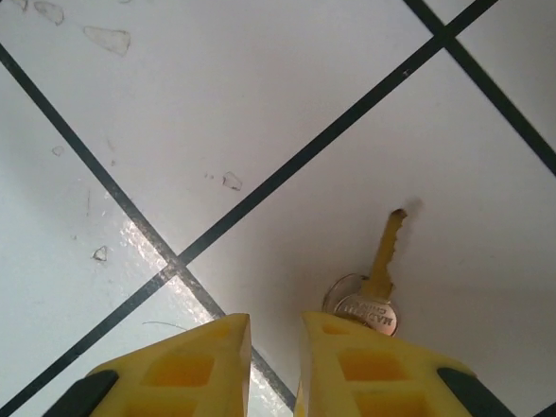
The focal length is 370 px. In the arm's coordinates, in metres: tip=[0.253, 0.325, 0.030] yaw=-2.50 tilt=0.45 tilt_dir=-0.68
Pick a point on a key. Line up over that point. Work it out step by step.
Key: pixel (375, 282)
Spot straight below the gripper: (281, 307)
Gap right in the picture ~ 0.027 m
Gap up in the picture ~ 0.008 m
Picture right, in the arm's axes = (cos(yaw), sin(yaw)) = (cos(-2.50), sin(-2.50)) = (-0.801, -0.598)
Picture up, in the arm's axes = (-sin(yaw), cos(yaw)) = (0.598, -0.801)
Move = gap right * picture right + gap up * picture up = 0.027 * (-0.801, -0.598) + 0.008 * (0.598, -0.801) = (-0.017, -0.023) m
Goal = tip + move = (0.253, 0.325) + (-0.017, -0.023) = (0.236, 0.302) m
Distance to move = sqrt((-0.017)**2 + (-0.023)**2) = 0.029 m
Lined up before moving (within 0.02 m)? 0.029 >= 0.02, so no
